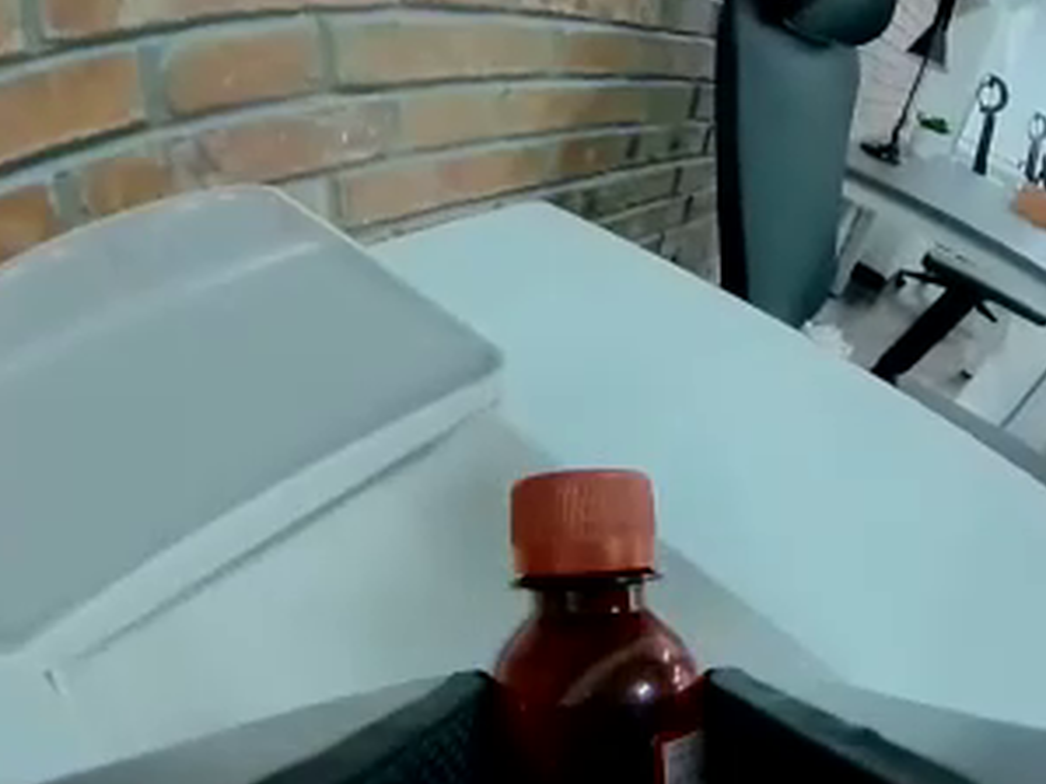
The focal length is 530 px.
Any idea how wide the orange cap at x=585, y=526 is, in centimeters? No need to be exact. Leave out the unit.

2

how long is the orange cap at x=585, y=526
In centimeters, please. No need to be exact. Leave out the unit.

3

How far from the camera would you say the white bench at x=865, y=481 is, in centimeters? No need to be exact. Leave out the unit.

30

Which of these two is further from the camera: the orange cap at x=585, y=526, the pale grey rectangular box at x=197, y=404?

pale grey rectangular box

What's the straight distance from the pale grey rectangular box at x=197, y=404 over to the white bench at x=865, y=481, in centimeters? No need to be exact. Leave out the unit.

34

